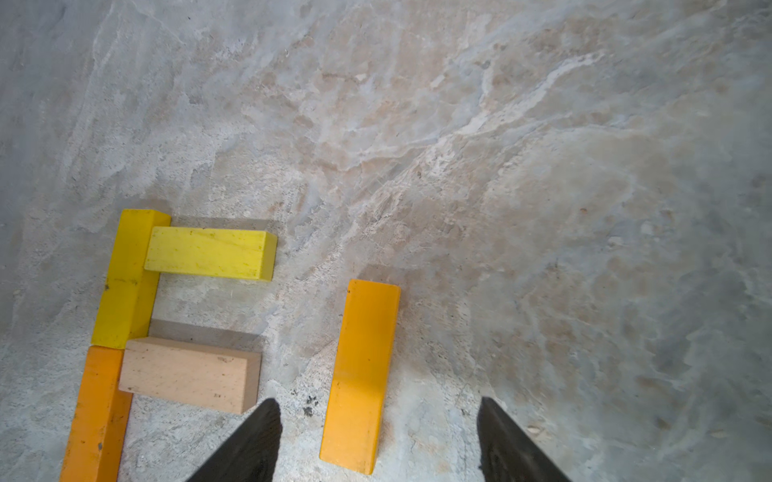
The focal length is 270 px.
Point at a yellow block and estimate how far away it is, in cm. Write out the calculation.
Position in the image: (358, 392)
Edge pixels: (333, 372), (386, 380)
Span in the image = √((386 − 333)² + (380 − 372)²) = 54 px
Physical span ≈ 2.9 cm
Distance = focal length × physical span ÷ span in the image = 270 × 2.9 ÷ 54 = 14.5 cm
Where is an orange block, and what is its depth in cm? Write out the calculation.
Position in the image: (95, 444)
Edge pixels: (75, 412), (126, 422)
Span in the image = √((126 − 75)² + (422 − 412)²) = 52 px
Physical span ≈ 3.3 cm
Distance = focal length × physical span ÷ span in the image = 270 × 3.3 ÷ 52 = 17.1 cm
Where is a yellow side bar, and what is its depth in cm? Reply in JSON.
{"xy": [127, 302], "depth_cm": 18.7}
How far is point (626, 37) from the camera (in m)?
0.16
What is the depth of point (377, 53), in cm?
19.7
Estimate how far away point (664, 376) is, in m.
0.13
